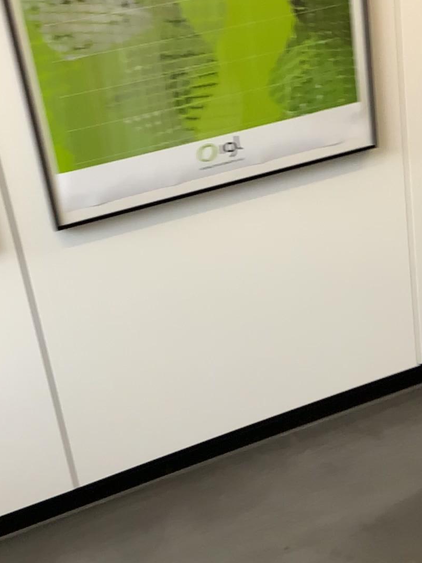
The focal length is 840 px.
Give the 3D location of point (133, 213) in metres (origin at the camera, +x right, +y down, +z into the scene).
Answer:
(-0.20, -0.18, 2.17)

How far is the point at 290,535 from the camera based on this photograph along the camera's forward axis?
224 cm

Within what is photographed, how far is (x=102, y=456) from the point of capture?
242 cm

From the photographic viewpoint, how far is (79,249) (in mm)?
2158

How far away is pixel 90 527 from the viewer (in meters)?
2.37

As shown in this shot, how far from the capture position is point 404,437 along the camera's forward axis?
8.22 ft

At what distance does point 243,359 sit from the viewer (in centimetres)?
247

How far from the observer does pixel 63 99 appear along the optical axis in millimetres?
1976

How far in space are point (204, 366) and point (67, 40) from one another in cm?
100

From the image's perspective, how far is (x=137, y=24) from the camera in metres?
1.96

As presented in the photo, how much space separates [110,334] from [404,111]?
1036 mm

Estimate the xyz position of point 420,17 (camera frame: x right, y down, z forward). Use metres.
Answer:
(0.58, -0.73, 2.25)

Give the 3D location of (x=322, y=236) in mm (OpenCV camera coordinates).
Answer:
(322, -128, 2412)

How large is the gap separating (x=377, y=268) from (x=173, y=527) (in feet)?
3.09

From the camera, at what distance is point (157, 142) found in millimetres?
2097
